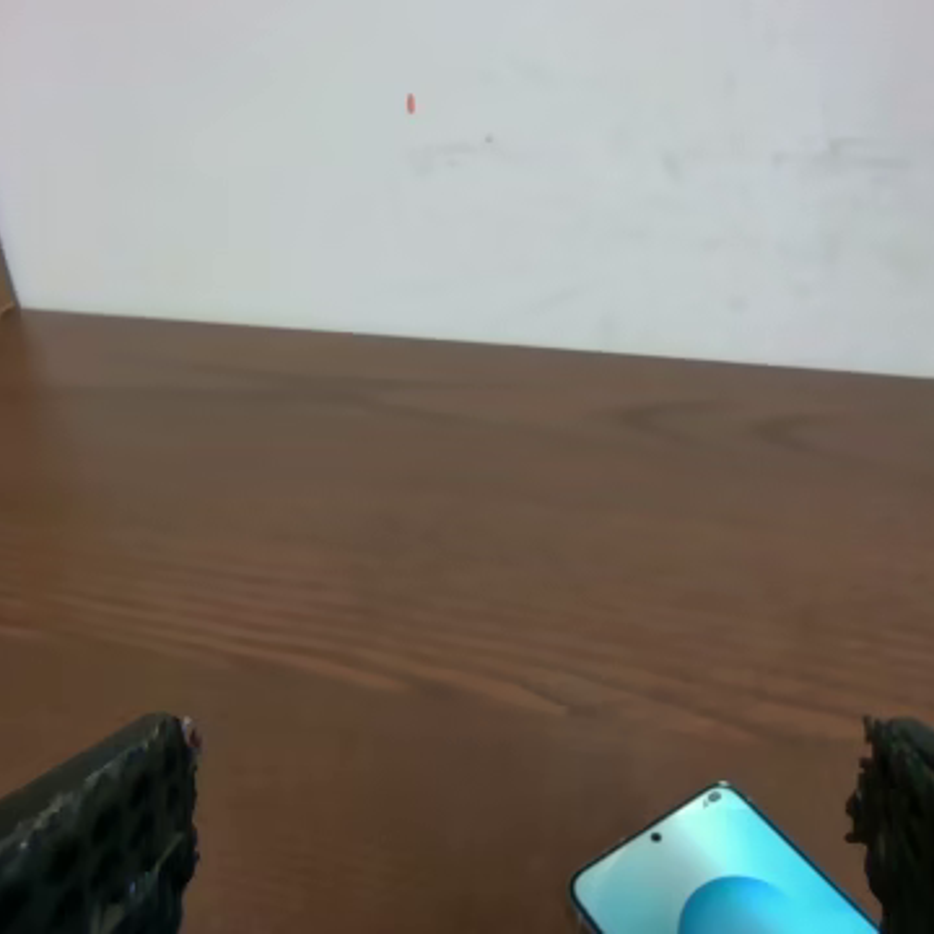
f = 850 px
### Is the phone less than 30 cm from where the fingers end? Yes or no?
Yes.

